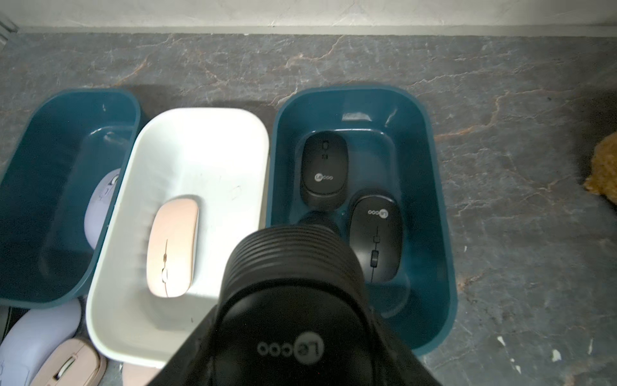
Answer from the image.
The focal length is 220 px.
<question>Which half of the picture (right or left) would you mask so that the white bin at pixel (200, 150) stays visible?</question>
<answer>right</answer>
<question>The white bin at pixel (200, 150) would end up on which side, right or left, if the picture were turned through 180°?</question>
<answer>right</answer>
